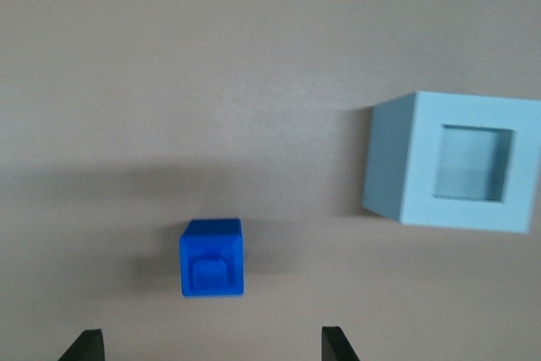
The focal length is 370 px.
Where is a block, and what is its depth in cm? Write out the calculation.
Pixel: (452, 159)
Edges: (447, 226), (458, 94)
Size in pixels = sqrt((458 - 447)^2 + (226 - 94)^2) = 132 px
Real size: about 9.0 cm
Distance = focal length * real size / size in pixels = 370 * 9.0 / 132 = 25.2 cm
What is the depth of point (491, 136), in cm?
25.6
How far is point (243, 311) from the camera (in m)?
0.343
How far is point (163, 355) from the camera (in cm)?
34.6
